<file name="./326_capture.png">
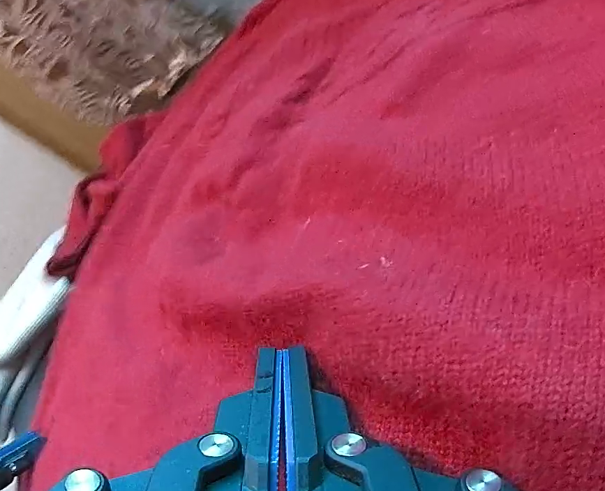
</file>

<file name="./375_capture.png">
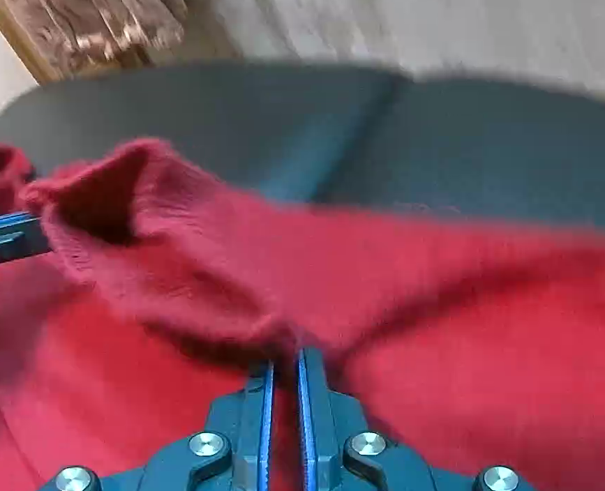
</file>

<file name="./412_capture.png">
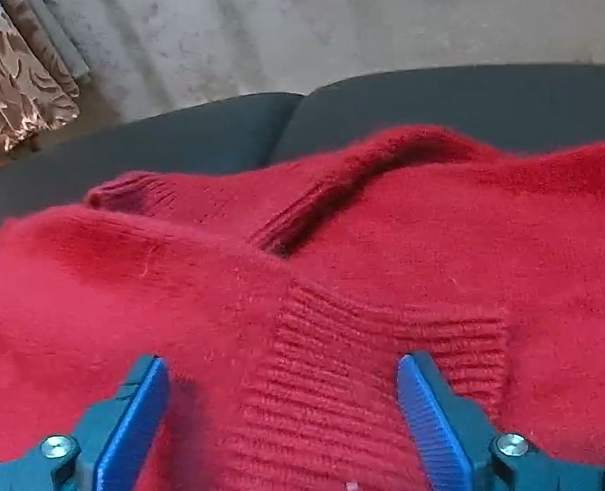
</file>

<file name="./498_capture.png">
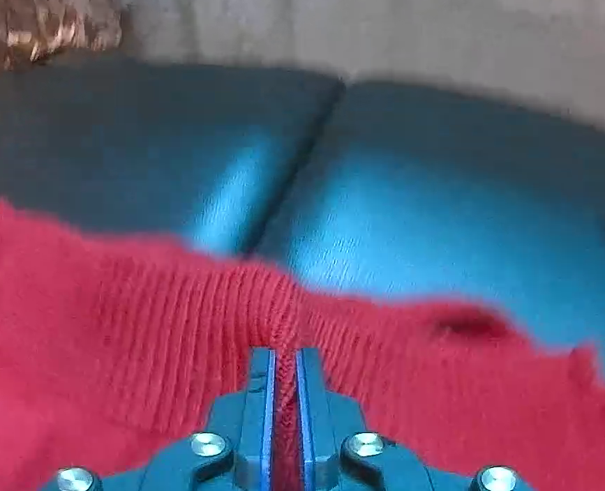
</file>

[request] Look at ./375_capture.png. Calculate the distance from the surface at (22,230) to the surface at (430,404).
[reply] 21.3 cm
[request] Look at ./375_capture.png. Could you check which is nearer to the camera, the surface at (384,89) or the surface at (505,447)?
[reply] the surface at (505,447)
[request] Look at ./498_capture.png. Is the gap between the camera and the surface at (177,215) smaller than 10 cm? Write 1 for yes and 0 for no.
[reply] 0
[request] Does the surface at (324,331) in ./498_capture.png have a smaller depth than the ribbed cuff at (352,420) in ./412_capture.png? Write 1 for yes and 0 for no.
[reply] 0
